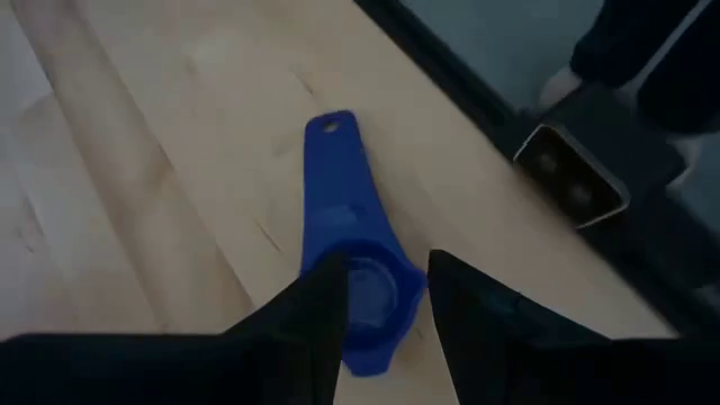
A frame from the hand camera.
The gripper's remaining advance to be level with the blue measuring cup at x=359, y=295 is 4.9 cm.
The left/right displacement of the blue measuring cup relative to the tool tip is 1.2 cm left.
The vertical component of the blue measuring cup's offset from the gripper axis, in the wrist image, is 4.2 cm down.
